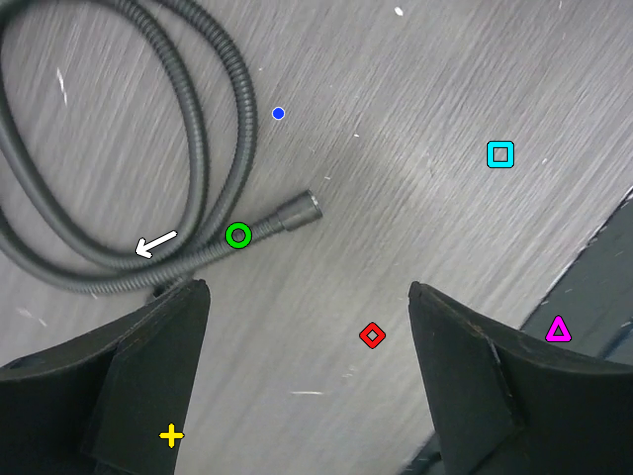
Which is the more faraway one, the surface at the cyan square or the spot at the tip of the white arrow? The spot at the tip of the white arrow
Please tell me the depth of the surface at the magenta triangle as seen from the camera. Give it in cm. ~27.2 cm
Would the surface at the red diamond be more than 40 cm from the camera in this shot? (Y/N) N
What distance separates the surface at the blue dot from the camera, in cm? ~26.3 cm
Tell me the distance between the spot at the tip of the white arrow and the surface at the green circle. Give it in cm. ~8.9 cm
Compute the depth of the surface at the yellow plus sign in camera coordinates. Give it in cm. ~10.9 cm
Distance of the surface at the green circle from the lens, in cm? ~26.3 cm
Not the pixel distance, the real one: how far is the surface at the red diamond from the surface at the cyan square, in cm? ~15.4 cm
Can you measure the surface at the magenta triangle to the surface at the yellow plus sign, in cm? ~26.8 cm
